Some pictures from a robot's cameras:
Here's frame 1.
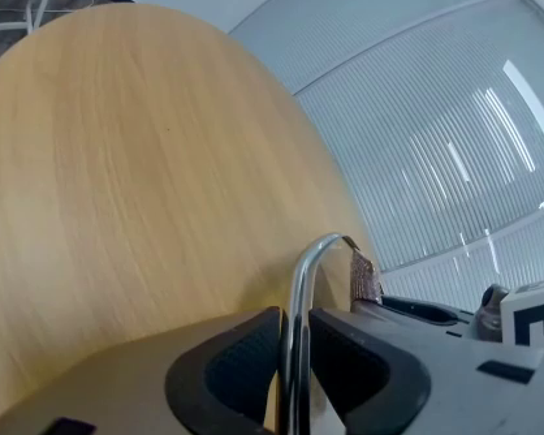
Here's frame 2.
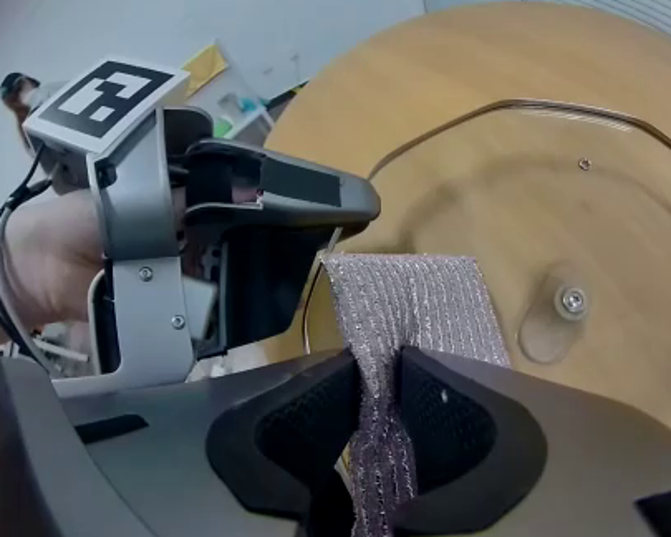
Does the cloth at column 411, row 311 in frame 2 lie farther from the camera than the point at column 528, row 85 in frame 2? no
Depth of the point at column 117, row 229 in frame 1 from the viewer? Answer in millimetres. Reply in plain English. 100 mm.
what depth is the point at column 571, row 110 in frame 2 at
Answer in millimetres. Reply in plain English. I'd estimate 124 mm.
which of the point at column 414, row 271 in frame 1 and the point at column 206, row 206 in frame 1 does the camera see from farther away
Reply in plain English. The point at column 414, row 271 in frame 1 is further away.
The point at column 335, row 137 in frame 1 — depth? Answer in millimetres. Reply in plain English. That's 894 mm.
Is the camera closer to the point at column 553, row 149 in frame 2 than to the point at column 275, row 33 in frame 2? yes
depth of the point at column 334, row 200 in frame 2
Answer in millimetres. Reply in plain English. The camera is 133 mm from the point at column 334, row 200 in frame 2.
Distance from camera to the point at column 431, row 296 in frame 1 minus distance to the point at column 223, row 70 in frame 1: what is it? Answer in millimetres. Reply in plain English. Around 378 mm, I think.
